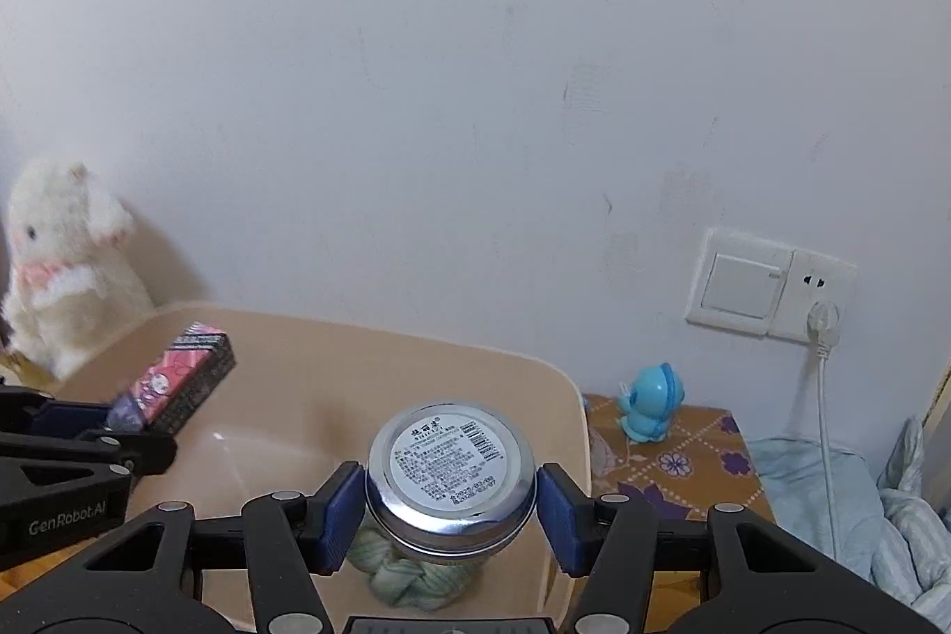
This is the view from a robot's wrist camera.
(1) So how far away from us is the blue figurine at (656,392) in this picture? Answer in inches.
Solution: Around 15.8 in
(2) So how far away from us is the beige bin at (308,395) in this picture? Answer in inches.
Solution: Around 14.1 in
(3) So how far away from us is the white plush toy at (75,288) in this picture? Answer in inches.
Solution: Around 13.8 in
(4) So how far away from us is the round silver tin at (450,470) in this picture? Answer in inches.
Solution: Around 5.3 in
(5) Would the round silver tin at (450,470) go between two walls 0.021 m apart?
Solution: No
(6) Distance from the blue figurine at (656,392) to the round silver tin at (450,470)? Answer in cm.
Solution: Around 31.4 cm
